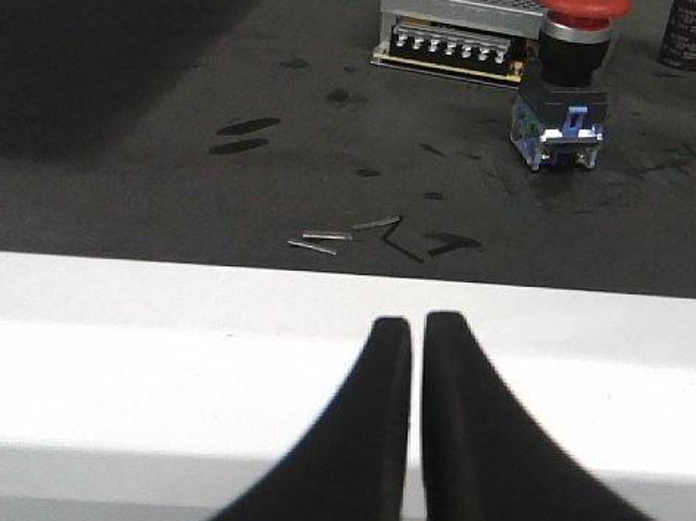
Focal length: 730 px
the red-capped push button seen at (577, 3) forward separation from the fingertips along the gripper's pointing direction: 0.196 m
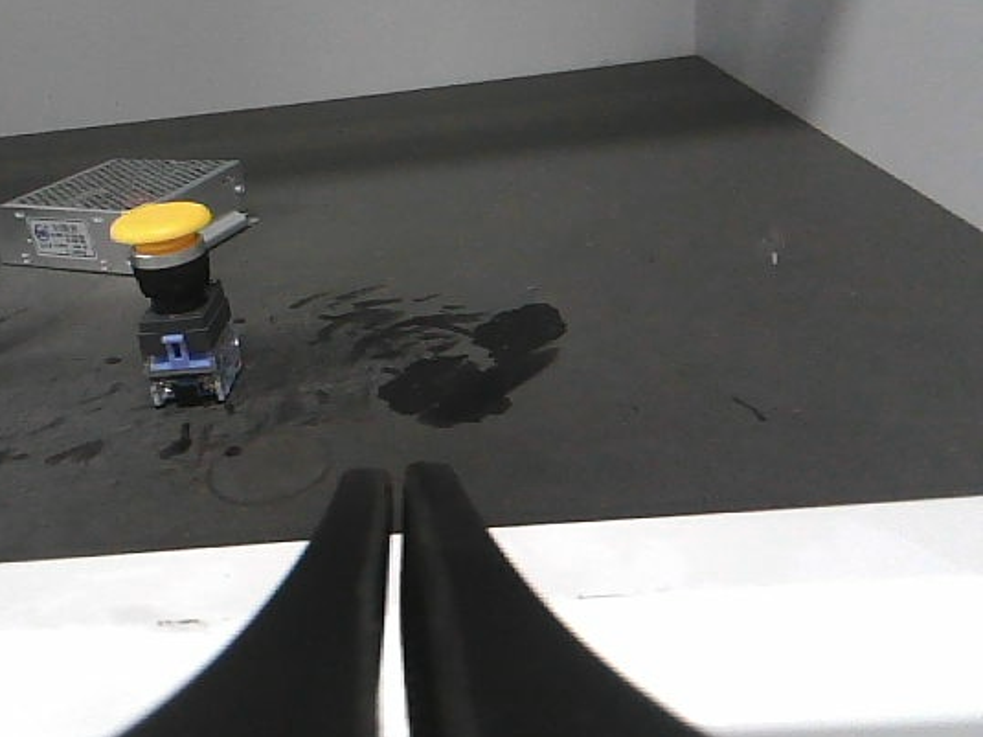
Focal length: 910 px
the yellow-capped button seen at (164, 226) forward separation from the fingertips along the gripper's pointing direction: 0.228 m
